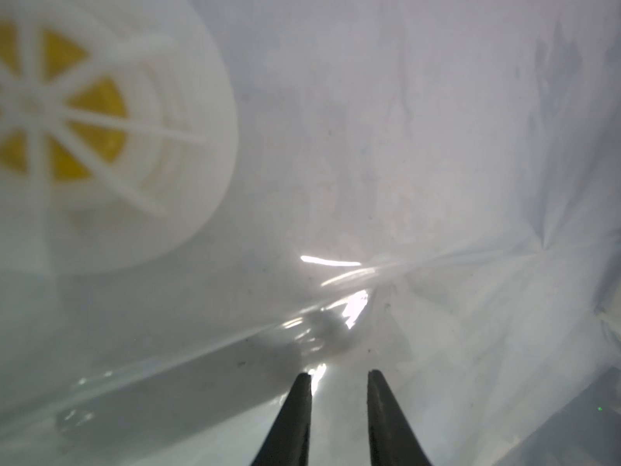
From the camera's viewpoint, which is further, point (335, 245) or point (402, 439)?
point (335, 245)

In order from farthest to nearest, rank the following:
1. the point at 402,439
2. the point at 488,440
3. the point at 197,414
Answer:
the point at 488,440
the point at 197,414
the point at 402,439

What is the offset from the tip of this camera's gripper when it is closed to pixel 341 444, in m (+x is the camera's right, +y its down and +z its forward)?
(0.009, 0.044, 0.029)

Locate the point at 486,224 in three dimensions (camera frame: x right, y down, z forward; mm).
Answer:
(81, -4, 116)

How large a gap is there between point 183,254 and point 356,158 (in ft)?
0.178

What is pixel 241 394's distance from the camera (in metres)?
0.089

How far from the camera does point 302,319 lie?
90 millimetres

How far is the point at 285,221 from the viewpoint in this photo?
7.6 centimetres

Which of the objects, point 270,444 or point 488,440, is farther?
point 488,440

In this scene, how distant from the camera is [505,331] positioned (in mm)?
161

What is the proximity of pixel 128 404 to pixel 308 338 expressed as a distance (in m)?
0.054

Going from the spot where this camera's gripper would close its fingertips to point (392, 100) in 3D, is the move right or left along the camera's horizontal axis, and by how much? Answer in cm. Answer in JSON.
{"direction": "right", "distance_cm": 1.9}

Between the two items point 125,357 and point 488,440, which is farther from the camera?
point 488,440

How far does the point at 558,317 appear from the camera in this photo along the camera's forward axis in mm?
194

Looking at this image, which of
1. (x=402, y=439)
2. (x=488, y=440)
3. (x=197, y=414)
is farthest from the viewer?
(x=488, y=440)

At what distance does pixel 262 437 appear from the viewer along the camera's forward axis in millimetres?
100

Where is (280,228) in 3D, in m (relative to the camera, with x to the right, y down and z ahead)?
(-0.008, -0.001, 0.076)

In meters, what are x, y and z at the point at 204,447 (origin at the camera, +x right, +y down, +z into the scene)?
(-0.035, 0.068, 0.090)

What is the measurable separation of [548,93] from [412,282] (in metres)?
0.096

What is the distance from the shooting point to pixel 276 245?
0.253ft

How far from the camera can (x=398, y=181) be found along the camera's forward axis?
0.289 ft

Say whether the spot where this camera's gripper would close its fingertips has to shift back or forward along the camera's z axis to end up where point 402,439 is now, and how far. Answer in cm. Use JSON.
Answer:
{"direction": "back", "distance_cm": 3.3}

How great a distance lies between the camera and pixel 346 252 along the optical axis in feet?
0.290

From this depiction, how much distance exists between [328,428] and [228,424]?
0.048 m

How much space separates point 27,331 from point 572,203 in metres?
0.233

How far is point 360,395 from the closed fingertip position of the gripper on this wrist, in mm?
34
